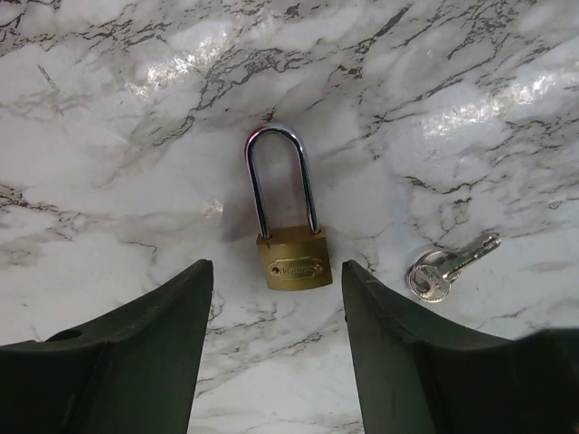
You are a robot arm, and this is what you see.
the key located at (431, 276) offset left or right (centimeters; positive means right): 7.0
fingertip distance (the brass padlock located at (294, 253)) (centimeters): 0.9
